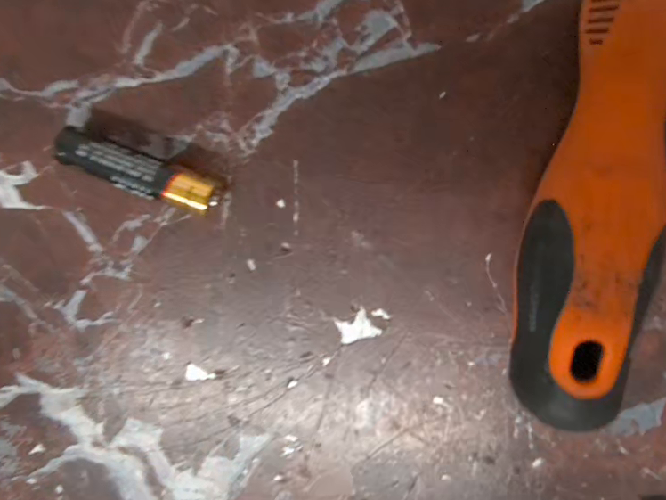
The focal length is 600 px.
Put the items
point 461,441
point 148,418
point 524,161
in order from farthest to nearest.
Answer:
point 148,418, point 461,441, point 524,161

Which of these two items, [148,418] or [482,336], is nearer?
[482,336]

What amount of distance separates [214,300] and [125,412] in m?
0.046

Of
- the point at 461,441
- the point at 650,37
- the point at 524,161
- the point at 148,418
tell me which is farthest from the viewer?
the point at 148,418

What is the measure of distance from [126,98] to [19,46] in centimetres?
3.2

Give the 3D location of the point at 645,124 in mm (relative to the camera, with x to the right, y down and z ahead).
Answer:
(65, -24, 117)

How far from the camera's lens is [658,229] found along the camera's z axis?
0.118 metres

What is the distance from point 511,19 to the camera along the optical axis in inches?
5.35

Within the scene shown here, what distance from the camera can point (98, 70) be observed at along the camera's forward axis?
0.164 metres

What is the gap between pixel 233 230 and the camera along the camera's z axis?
168 mm

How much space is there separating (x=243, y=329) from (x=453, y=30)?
0.311 ft

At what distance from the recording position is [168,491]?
196 mm

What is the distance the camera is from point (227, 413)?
0.184m

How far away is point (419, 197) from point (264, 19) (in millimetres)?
57

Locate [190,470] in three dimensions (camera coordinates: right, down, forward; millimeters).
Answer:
(-42, 61, 192)

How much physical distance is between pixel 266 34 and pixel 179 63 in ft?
0.081

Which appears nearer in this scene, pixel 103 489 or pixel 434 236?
pixel 434 236

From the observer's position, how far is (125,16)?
0.520 ft

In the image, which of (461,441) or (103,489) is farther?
(103,489)

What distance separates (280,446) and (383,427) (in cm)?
3.1

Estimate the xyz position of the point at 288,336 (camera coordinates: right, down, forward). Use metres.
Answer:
(-0.012, 0.022, 0.173)

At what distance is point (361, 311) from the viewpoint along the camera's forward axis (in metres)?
0.165

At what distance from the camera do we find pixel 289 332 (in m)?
0.172
